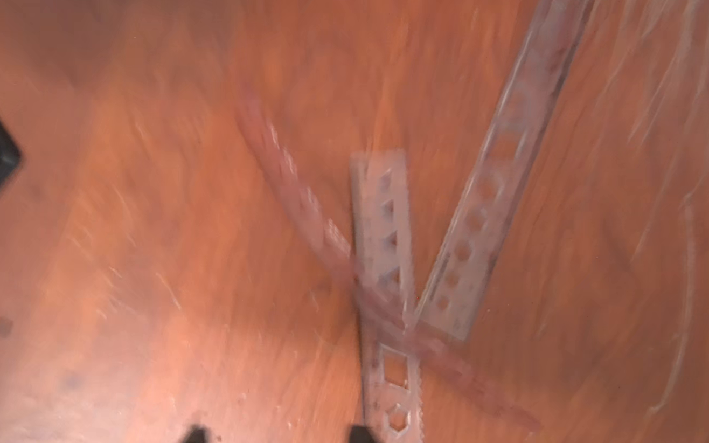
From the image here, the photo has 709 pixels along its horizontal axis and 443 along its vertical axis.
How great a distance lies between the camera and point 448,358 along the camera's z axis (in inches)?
8.03

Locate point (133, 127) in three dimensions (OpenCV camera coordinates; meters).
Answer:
(-0.114, -0.045, 0.171)

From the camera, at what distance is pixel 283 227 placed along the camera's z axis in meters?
0.186

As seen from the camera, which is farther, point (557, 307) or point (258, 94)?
point (557, 307)

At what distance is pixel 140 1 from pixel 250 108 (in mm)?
77

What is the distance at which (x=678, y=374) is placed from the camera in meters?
0.245

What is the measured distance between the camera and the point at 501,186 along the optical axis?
226 millimetres

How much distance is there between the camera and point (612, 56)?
260 millimetres

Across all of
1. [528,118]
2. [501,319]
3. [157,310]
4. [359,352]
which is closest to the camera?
[157,310]

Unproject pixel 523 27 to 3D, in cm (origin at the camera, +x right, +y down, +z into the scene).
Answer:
(9.5, -10.5, 24.4)

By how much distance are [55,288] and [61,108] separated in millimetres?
85

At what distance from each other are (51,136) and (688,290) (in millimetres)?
365

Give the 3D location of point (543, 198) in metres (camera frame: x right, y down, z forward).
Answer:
(0.104, -0.011, 0.233)

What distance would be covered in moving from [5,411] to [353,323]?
0.568ft

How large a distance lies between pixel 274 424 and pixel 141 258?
0.102 metres

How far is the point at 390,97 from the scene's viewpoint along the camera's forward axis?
0.701 feet

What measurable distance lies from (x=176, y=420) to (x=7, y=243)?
4.55 inches

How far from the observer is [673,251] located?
0.254m

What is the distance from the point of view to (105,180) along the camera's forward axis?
0.164 metres

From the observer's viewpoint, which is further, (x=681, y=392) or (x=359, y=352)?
(x=681, y=392)

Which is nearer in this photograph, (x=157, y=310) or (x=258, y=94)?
(x=157, y=310)

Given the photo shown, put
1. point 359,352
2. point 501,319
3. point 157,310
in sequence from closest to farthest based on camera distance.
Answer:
point 157,310, point 359,352, point 501,319

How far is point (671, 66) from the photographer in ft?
0.890
